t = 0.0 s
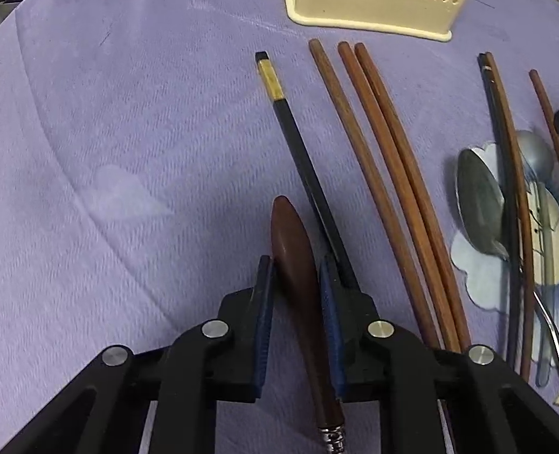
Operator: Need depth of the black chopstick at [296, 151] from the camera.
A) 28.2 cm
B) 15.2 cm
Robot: B
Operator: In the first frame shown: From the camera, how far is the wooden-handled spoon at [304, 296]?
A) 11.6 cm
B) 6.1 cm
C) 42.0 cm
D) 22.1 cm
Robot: A
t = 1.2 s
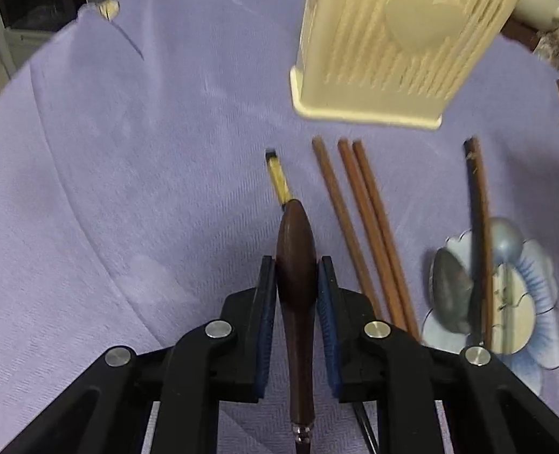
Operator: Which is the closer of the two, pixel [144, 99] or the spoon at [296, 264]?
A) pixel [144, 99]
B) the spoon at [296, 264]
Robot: B
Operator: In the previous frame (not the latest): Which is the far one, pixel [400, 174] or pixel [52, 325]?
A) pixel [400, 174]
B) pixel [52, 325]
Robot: A
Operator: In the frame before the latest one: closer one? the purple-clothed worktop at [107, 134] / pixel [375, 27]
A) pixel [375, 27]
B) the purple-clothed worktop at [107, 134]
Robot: B
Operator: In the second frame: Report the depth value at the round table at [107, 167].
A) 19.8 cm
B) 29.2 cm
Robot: A
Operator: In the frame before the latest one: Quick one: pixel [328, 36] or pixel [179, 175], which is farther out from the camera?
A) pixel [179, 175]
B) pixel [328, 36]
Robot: B
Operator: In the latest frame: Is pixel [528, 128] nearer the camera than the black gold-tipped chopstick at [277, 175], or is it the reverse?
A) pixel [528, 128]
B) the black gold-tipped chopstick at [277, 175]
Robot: B
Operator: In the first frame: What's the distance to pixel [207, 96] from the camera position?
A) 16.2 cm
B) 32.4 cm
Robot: A
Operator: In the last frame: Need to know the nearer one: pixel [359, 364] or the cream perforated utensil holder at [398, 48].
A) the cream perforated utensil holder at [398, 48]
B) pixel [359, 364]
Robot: B
